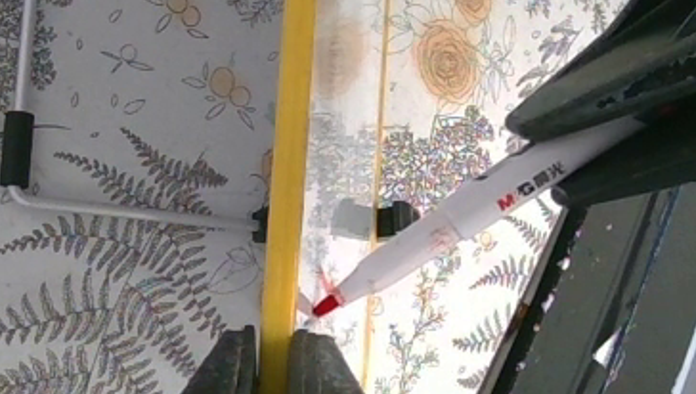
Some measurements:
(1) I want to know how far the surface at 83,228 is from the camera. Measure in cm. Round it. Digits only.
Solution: 30
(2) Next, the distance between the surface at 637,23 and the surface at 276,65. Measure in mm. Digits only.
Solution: 212
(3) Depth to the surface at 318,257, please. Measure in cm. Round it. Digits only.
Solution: 36
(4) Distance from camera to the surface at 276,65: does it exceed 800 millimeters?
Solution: nope
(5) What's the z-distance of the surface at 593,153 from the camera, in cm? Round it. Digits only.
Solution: 17
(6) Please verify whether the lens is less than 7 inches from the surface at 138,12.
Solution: nope
